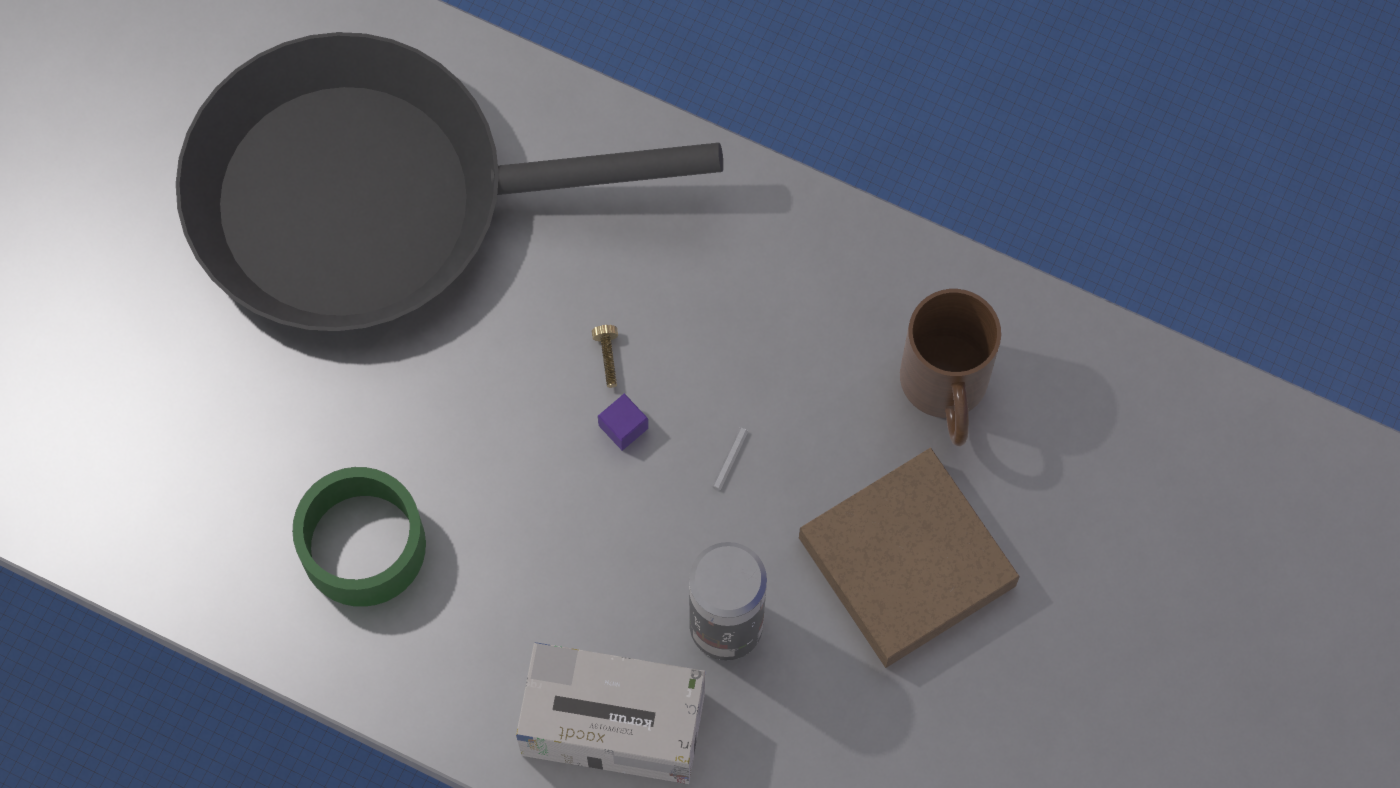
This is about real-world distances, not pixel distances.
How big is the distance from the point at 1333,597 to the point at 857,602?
0.348 meters

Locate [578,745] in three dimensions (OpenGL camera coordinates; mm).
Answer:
(-84, -242, -2078)

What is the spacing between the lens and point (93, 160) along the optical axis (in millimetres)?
2292

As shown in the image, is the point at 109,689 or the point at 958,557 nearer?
the point at 958,557

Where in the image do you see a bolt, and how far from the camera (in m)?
(607, 350), 2.231 m

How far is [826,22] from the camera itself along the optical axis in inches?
128.00

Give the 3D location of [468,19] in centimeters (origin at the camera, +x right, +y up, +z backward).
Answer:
(-17.9, 28.9, -233.0)

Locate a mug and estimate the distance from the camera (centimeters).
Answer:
(950,356), 223.9 centimeters

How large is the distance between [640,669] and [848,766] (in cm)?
17.2

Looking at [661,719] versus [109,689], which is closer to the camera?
[661,719]

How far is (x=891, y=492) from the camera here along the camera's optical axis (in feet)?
7.149

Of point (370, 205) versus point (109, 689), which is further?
point (109, 689)

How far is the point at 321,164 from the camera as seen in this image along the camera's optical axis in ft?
7.504

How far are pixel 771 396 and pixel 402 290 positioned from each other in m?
0.287

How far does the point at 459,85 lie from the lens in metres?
2.263

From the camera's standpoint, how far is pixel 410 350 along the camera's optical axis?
7.363 feet

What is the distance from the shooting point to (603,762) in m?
2.119

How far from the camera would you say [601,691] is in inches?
82.28

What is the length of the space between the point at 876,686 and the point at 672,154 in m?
0.417
